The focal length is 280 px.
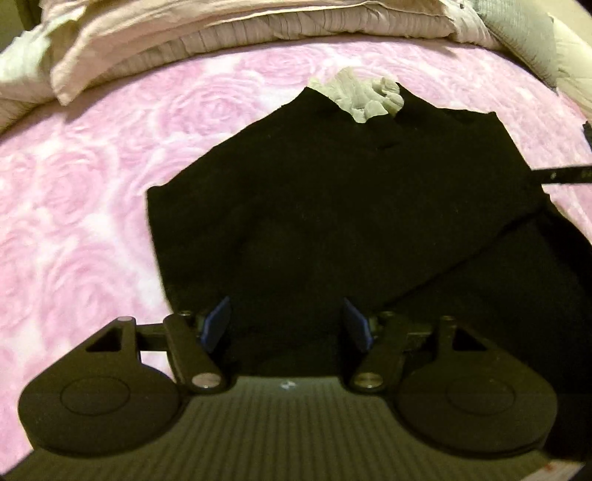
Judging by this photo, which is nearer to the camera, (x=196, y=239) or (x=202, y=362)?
(x=202, y=362)

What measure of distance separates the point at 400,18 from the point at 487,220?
0.417m

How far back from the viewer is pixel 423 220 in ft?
0.629

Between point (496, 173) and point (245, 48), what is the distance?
0.364 metres

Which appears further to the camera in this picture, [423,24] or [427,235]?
[423,24]

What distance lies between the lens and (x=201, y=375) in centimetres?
6.4

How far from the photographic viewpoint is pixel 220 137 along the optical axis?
0.247m

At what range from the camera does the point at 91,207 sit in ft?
0.700

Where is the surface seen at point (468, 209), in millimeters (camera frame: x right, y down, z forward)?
(149, -27, 196)

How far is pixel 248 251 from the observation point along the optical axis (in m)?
0.187

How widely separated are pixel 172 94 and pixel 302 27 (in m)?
0.223

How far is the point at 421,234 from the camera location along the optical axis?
0.186 m

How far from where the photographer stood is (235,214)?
0.199 m

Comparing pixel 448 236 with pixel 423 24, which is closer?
pixel 448 236

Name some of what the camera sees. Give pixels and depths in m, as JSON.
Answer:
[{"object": "white ruffled collar", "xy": [365, 96], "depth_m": 0.263}, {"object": "pink rose-patterned blanket", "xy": [74, 207], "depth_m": 0.214}, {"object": "large black garment", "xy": [333, 207], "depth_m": 0.201}]

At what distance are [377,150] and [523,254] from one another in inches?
6.68

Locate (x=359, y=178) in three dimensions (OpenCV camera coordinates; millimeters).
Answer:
(55, -51, 212)

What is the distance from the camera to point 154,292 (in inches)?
7.04
